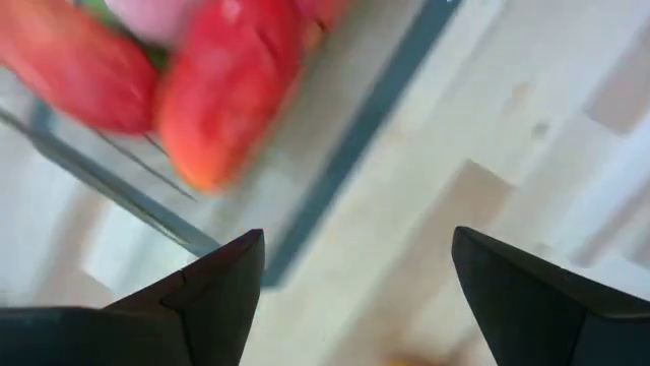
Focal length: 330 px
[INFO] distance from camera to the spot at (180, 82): 0.17 metres
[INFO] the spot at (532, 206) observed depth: 0.27 metres
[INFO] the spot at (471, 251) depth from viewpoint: 0.09 metres
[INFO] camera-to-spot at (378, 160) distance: 0.28 metres
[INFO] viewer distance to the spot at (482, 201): 0.27 metres
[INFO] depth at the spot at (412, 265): 0.29 metres
